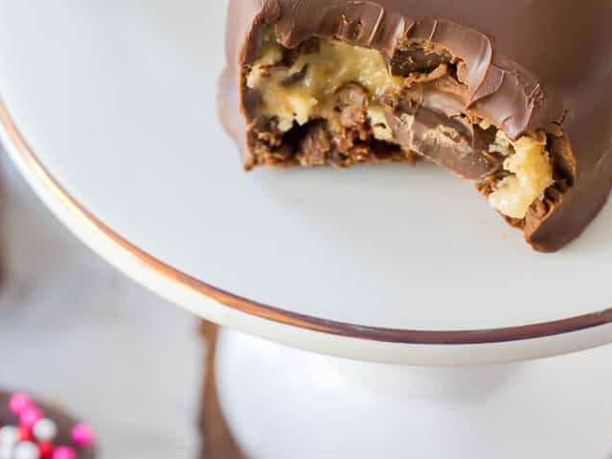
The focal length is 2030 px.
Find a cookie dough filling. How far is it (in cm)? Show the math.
Location: (364, 129)
Edges: (244, 77), (553, 180)
Size in the image = sqrt((553 - 244)^2 + (180 - 77)^2) = 326 px
Physical size ≈ 3.7 cm
Depth = focal length * physical size / size in the image = 2030 * 3.7 / 326 = 23.0 cm
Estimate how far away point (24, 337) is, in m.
0.321
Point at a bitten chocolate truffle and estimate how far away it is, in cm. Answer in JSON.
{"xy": [433, 49], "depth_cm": 22.3}
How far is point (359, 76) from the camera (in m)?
0.234
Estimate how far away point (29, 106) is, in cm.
24.0
